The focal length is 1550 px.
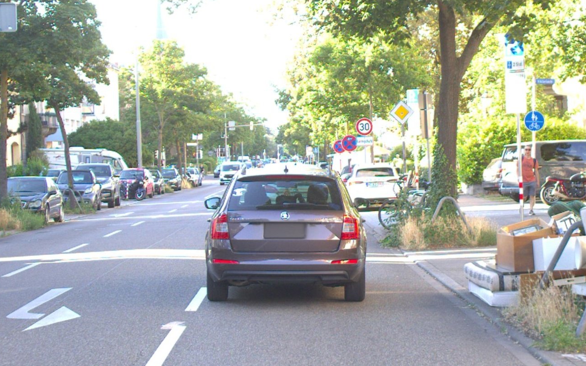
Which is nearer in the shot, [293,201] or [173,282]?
[293,201]

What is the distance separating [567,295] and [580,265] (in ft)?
5.19

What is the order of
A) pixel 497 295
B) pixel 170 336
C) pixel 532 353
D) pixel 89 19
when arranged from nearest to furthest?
pixel 532 353
pixel 170 336
pixel 497 295
pixel 89 19

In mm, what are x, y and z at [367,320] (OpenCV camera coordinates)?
(725, 1333, 15163)

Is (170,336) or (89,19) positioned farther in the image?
(89,19)

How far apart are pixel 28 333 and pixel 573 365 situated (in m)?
5.11

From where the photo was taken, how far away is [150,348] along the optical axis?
42.1 feet

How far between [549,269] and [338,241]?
2171 mm

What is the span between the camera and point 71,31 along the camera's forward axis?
41124 mm

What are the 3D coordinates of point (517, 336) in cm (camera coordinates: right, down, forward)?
(199, 135, 1379)

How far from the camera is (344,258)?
51.6ft

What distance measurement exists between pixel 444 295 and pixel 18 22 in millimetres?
22022

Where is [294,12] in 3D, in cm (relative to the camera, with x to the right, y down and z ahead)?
(6, -865, 7910)

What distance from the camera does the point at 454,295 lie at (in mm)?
17960

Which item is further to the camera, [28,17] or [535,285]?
[28,17]

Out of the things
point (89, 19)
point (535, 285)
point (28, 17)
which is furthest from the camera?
point (89, 19)

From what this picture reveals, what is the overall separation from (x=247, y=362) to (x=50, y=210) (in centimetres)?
3157

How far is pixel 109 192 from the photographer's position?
5828cm

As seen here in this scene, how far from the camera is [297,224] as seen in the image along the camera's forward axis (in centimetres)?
1571

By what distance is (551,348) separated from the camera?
12508 mm

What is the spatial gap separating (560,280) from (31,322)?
511 centimetres

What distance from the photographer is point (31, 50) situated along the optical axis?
136ft

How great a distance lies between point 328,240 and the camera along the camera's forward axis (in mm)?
15739
